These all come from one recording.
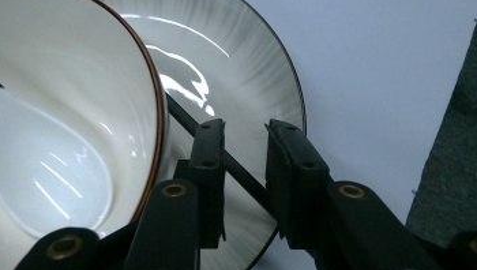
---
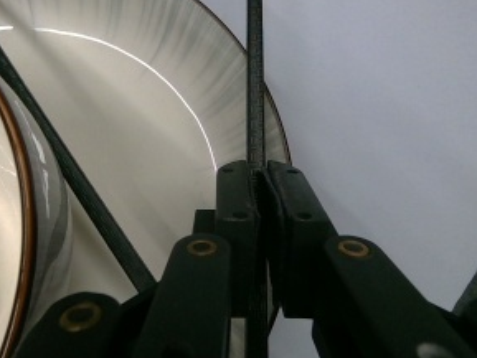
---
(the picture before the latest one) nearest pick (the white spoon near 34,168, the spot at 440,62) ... the white spoon near 34,168
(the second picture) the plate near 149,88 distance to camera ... 5.3 in
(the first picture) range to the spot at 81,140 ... 4.8 in
